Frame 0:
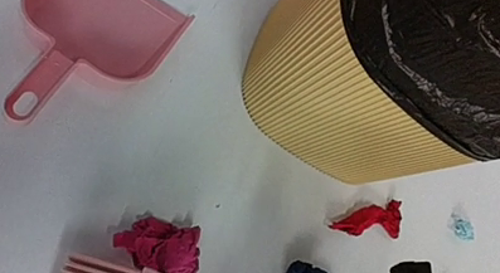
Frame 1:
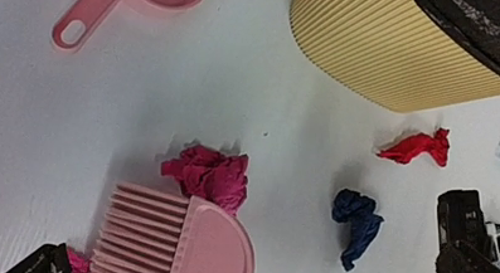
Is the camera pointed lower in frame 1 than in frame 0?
yes
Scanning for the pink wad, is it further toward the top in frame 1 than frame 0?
yes
